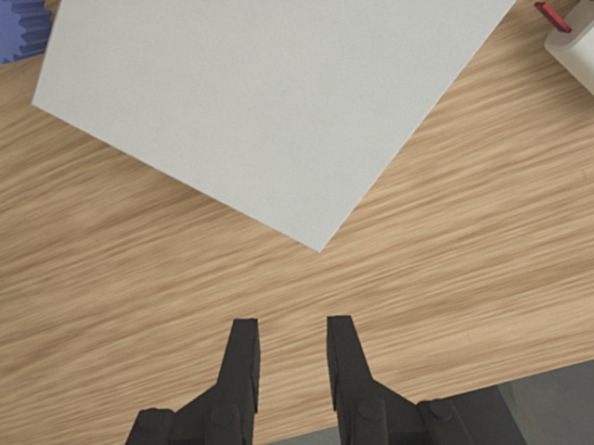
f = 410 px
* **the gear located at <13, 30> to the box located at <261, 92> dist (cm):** 9.3
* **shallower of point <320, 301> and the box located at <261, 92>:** box located at <261, 92>
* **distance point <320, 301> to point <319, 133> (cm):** 12.4
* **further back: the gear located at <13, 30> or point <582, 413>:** point <582, 413>
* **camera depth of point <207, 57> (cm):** 12.0
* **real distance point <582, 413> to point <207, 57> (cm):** 128.6
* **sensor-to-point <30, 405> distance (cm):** 27.6
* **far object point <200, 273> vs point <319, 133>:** point <200, 273>
